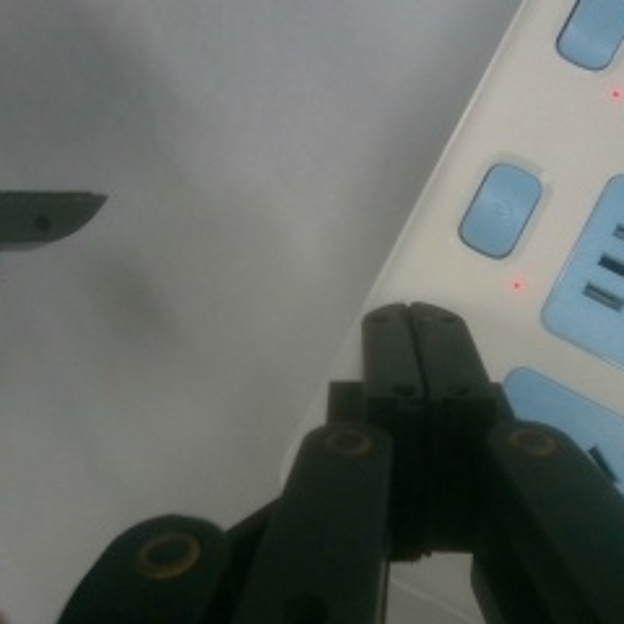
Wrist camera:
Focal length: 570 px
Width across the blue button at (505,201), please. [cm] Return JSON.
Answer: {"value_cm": 1.1}
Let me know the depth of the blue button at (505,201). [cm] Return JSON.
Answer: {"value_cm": 11.1}
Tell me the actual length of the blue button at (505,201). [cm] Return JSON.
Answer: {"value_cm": 1.7}
